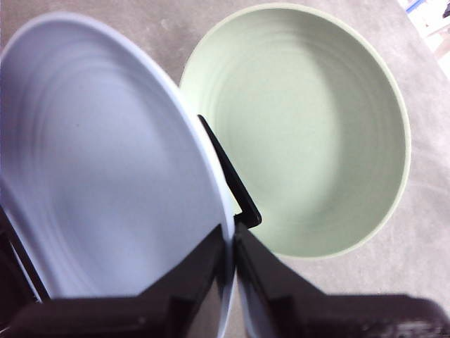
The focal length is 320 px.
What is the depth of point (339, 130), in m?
0.242
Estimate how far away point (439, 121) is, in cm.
58.0
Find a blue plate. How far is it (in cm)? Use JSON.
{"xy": [105, 176], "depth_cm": 17.1}
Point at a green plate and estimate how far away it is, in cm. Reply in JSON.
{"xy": [309, 134], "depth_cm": 25.5}
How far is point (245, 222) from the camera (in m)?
0.265
